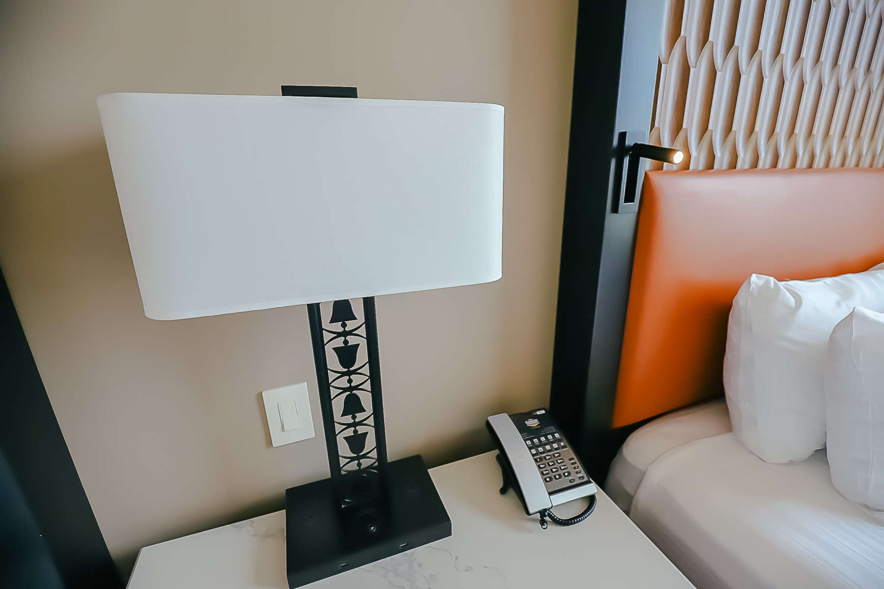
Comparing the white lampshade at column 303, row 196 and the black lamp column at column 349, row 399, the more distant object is the black lamp column.
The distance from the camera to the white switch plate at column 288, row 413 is 88.8 cm.
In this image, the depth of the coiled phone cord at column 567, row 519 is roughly 86.0 cm.
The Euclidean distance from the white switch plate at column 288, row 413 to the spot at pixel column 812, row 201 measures 103.4 cm.
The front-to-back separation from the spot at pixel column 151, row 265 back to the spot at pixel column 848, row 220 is 51.3 cm.
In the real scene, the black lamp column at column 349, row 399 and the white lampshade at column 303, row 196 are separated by 36.2 cm, point to point.
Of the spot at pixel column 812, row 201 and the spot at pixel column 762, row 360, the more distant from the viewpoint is the spot at pixel column 812, row 201.
